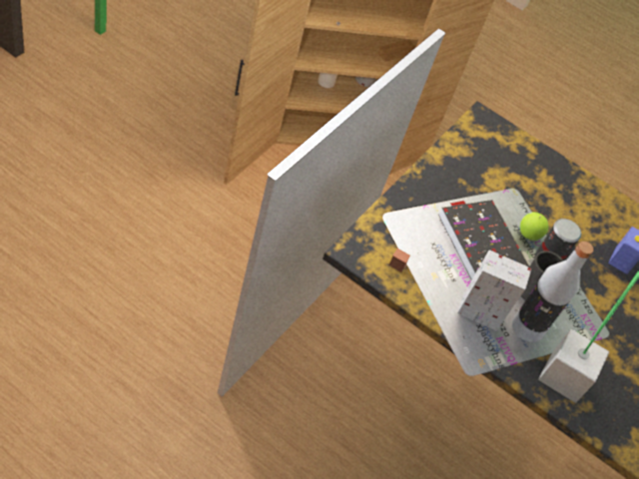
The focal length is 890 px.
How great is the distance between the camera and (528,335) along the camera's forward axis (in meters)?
1.957

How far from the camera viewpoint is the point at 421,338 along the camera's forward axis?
9.905 ft

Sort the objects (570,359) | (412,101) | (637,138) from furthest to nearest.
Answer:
(637,138) → (412,101) → (570,359)

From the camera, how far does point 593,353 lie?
1.864m

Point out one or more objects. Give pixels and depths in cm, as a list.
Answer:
- bottle [550, 295]: 184.4 cm
- box [494, 290]: 188.1 cm

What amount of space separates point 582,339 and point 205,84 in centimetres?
212.2

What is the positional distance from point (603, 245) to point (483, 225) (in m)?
0.321

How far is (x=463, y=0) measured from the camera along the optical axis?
2823mm

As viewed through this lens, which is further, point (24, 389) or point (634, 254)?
point (24, 389)

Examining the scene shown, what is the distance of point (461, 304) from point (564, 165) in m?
0.612

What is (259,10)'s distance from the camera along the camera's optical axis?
264.0 cm

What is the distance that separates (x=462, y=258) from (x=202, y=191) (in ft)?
4.561

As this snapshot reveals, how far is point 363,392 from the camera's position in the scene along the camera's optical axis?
2.848 m

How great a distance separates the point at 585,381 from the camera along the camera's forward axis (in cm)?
183.8

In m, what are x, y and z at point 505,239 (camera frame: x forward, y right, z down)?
(2.106, 0.439, 0.001)

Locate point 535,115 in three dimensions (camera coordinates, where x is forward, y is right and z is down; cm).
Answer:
(384.2, 93.1, -53.5)

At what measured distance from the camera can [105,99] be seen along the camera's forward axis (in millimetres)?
3395

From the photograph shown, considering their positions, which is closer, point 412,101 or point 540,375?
point 540,375
